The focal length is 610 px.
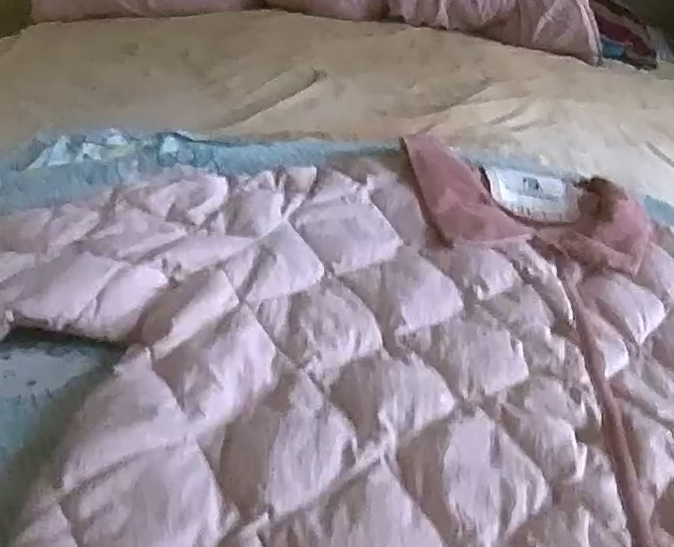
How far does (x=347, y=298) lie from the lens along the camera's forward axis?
39.2 centimetres

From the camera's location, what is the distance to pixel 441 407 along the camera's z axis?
1.020 ft

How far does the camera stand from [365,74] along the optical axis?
0.93 meters

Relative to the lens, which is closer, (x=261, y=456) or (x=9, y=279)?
(x=261, y=456)

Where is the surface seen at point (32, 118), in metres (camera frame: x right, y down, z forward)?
(-0.418, -0.234, 0.763)

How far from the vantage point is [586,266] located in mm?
462

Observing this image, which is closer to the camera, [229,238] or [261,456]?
[261,456]

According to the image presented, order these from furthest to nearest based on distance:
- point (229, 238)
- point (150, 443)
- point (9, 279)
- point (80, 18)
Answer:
1. point (80, 18)
2. point (229, 238)
3. point (9, 279)
4. point (150, 443)

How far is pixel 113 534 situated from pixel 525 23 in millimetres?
1301

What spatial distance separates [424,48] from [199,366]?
99.5 cm

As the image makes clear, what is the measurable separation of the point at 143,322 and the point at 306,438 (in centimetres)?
13.9

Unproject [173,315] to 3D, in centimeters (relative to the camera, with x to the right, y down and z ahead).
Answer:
(-9.6, 2.3, 35.2)

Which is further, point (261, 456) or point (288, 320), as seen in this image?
point (288, 320)

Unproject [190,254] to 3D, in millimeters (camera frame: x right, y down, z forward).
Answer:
(-95, -15, 395)

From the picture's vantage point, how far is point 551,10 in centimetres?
117.8

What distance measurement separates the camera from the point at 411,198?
0.49 meters

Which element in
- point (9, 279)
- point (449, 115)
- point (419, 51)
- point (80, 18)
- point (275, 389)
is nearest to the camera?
point (275, 389)

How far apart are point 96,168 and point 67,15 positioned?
1.02m

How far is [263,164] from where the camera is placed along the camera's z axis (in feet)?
1.82

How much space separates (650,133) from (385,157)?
607 mm

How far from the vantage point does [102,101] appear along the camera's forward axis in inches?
32.05

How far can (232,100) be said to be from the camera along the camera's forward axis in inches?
31.37

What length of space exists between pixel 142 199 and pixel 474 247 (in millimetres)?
254
